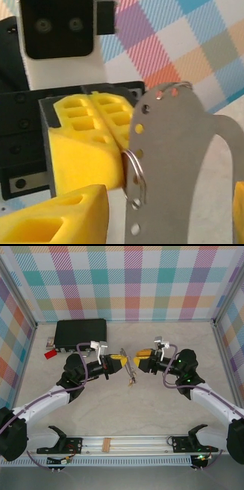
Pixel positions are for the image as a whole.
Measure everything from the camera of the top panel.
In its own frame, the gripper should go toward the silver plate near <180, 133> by 0.5 centimeters right and 0.2 centimeters up.
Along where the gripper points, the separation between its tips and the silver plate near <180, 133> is 3.4 centimeters.
